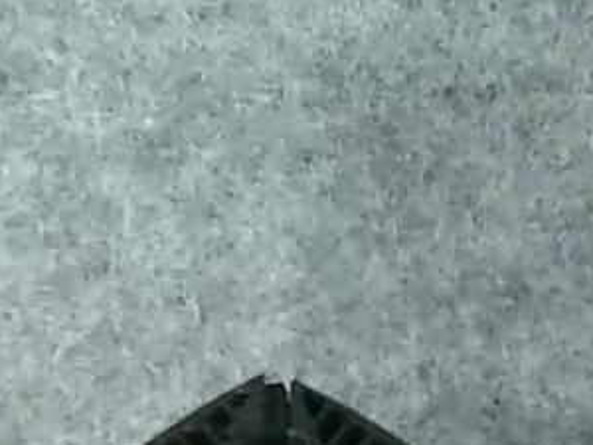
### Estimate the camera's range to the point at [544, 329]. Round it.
14cm.

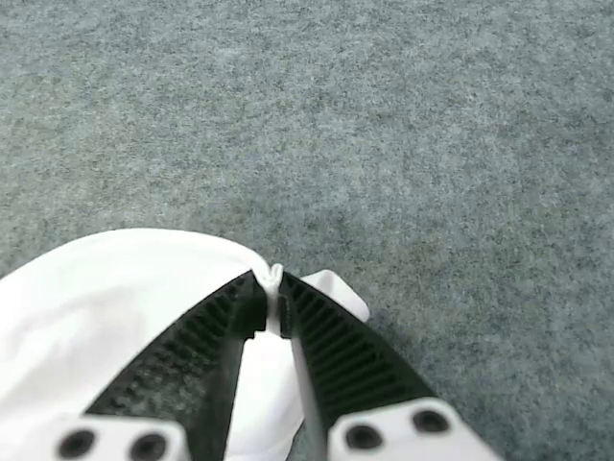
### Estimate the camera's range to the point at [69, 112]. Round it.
22cm.

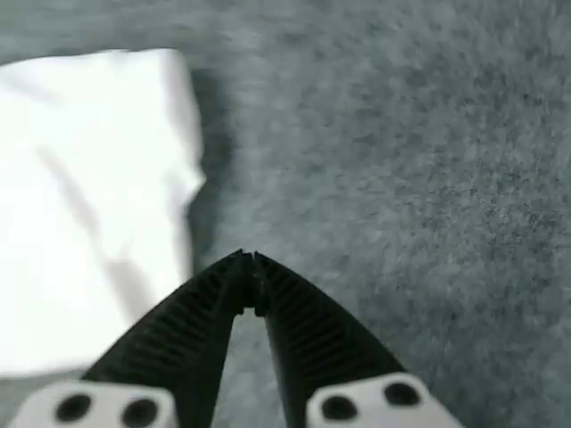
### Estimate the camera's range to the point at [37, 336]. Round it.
19cm.

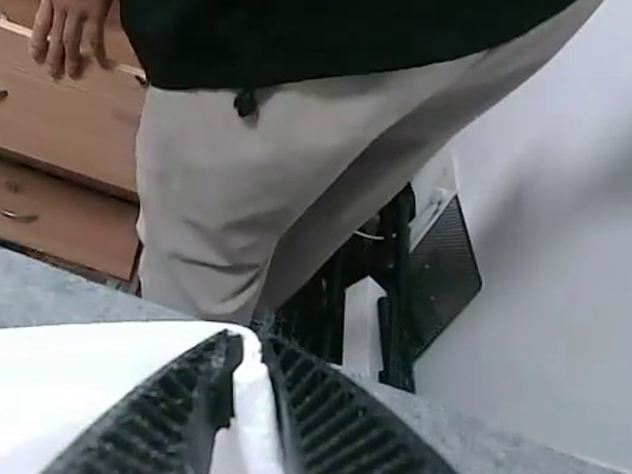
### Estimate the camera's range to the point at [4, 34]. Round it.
82cm.

